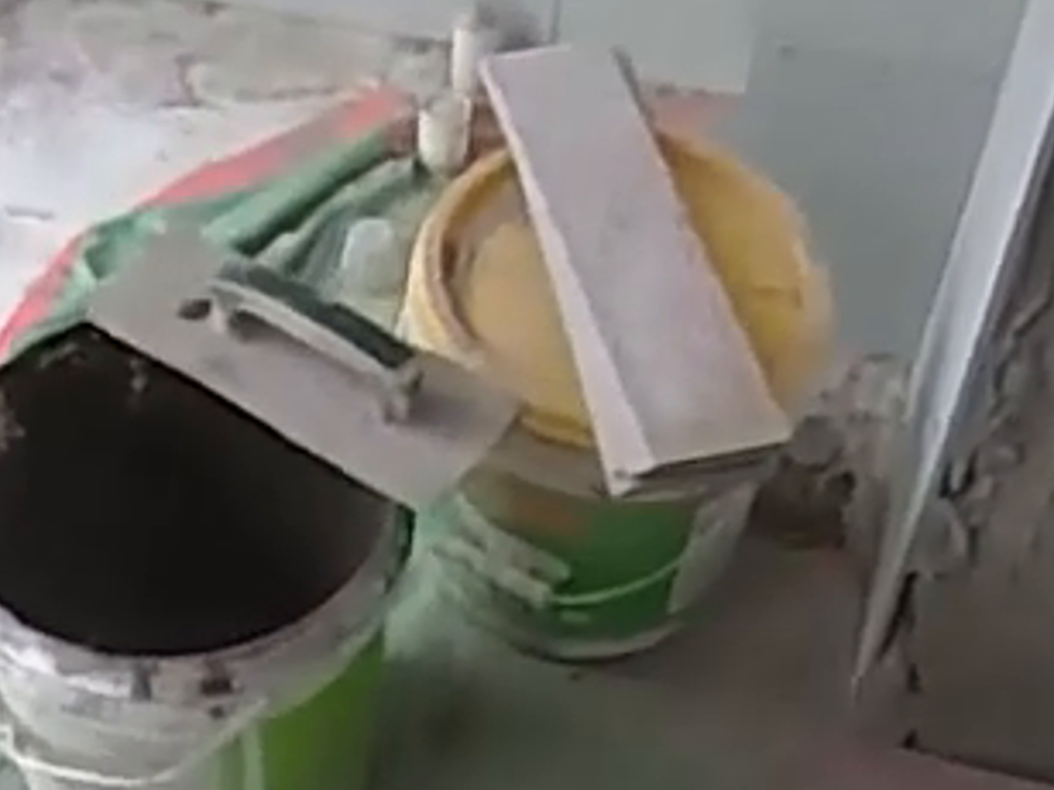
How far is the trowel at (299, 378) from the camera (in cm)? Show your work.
Opposite edges: (122, 257), (479, 464)
True span ≈ 28.0 cm
Span in the image = √((479 - 122)² + (464 - 257)²) = 413 px
Focal length ≈ 1950 px
Distance from the camera = focal length · true span / span in the image = 1950 · 28.0 / 413 = 132.2 cm
